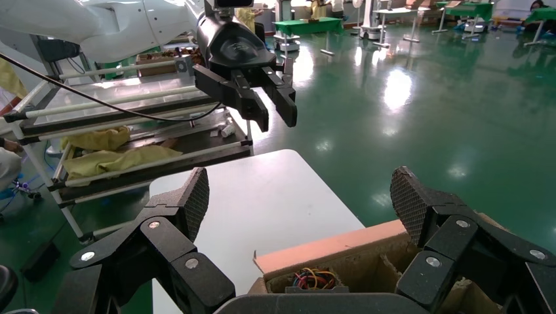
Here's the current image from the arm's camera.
**How far does the camera sit from the spot at pixel (373,263)? No need to be exact. Reply in plain English.**
46 cm or so.

**From the camera, how far is the spot at pixel (240,173)? No need to be exact. Reply in plain English.**
I'd say 86 cm.

**Depth to the spot at pixel (306,213), please. No need to be exact. Reply in plain English.**
About 70 cm from the camera.

**Is the distance from the camera to the spot at pixel (203,286) greater than the distance to the spot at pixel (313,252)? True or false?**
false

**How far back from the lens is the spot at pixel (379,197)? No need to be exact. Reply in plain English.**
Roughly 206 cm from the viewpoint.

**How far does the camera sit from the spot at pixel (28,204)? No need to be exact. Reply in plain English.**
Its depth is about 202 cm.

